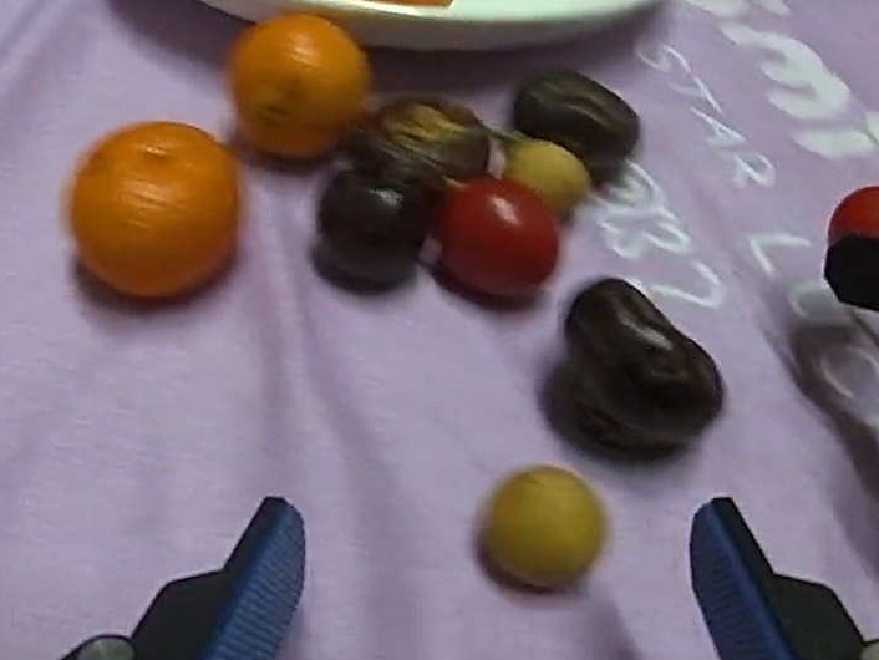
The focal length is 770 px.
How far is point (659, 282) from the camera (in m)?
0.217
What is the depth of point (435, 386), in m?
0.179
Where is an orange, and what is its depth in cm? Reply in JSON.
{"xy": [152, 204], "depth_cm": 15.8}
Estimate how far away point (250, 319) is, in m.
0.179
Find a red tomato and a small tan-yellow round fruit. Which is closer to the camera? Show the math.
Red tomato: pixel (497, 233), depth ~ 18.5 cm
Small tan-yellow round fruit: pixel (545, 524), depth ~ 14.2 cm
Depths: 14.2 < 18.5
Closer: small tan-yellow round fruit
